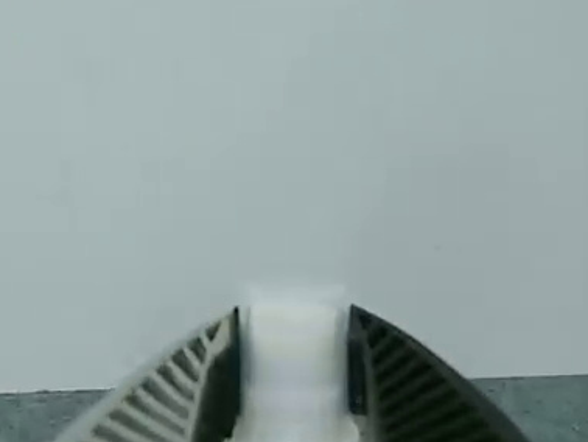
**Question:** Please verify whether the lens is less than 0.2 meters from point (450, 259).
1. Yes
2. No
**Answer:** 2

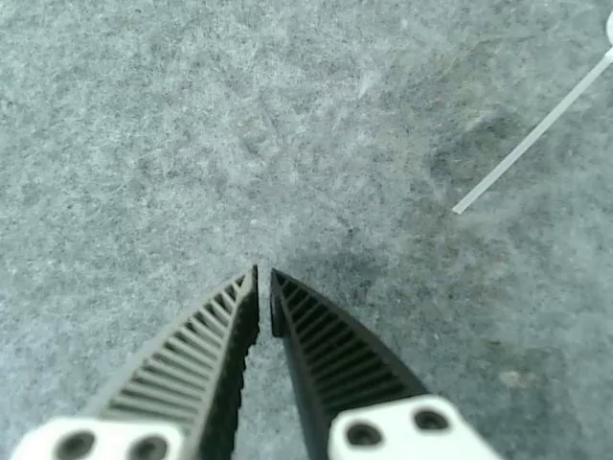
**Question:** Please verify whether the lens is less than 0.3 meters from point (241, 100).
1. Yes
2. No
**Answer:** 1

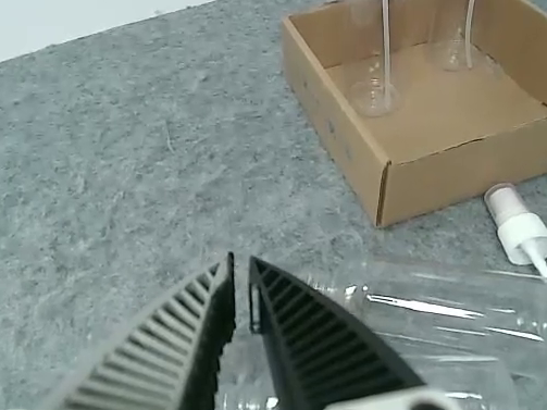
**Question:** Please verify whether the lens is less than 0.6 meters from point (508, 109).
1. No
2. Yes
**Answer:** 2

